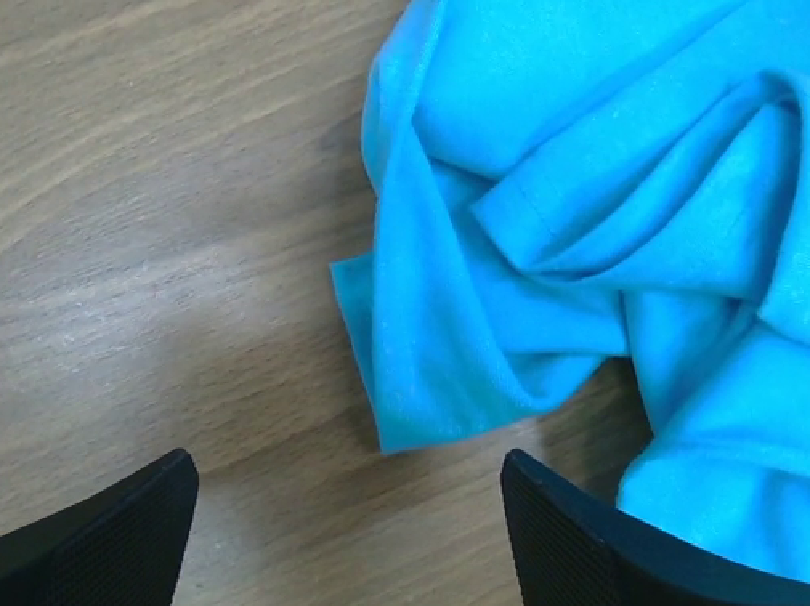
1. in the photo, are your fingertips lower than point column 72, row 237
Yes
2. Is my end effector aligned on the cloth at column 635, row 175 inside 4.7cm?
No
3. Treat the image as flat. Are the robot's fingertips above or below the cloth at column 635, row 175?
Below
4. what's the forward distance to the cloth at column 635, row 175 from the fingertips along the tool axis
Approximately 4.9cm
